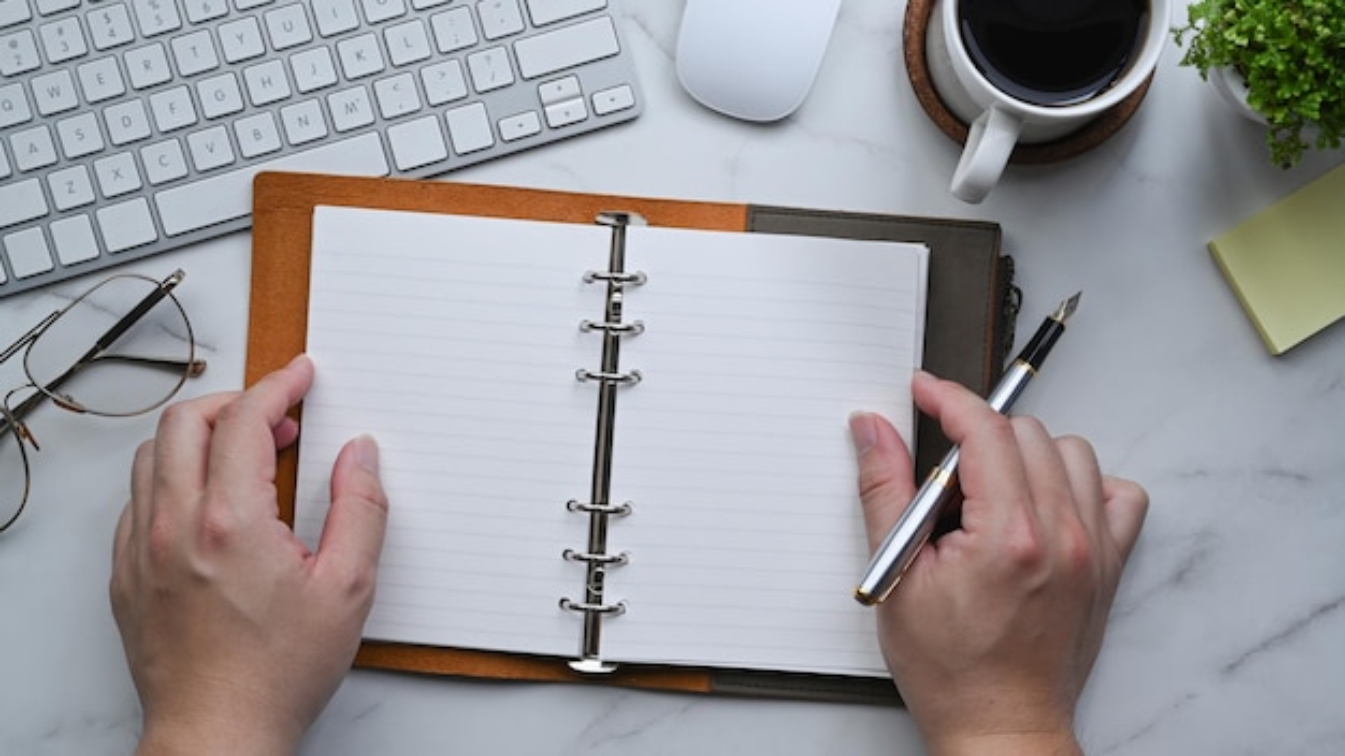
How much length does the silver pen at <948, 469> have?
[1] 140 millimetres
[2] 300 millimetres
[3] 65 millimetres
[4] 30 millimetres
[1]
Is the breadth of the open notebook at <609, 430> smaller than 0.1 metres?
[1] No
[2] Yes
[1]
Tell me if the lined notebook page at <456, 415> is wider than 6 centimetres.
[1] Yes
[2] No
[1]
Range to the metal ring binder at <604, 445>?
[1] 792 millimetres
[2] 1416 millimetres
[1]
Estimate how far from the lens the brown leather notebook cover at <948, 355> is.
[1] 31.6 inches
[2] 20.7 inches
[1]
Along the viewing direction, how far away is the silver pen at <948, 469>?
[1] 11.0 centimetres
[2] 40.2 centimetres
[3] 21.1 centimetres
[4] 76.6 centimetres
[4]
